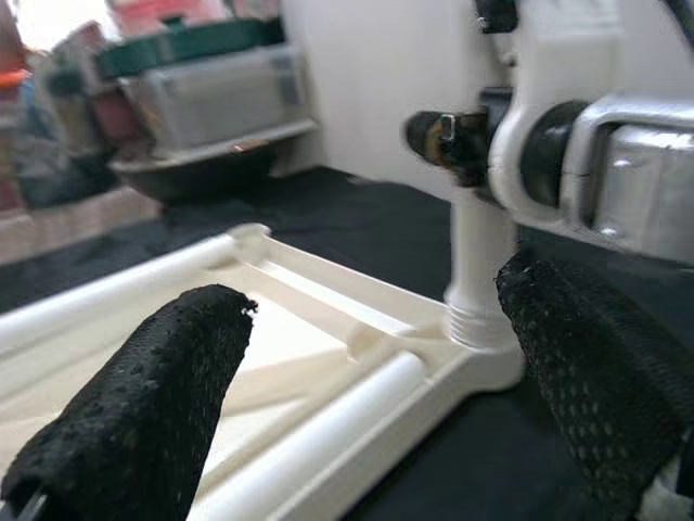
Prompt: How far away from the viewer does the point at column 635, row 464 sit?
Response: about 6.2 cm

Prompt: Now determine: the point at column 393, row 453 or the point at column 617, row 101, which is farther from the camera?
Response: the point at column 393, row 453

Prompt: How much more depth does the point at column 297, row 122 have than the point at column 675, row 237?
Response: about 67.9 cm

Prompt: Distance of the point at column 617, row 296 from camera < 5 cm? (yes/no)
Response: no

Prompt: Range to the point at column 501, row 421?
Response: about 26.6 cm

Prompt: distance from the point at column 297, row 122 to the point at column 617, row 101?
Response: about 72.1 cm

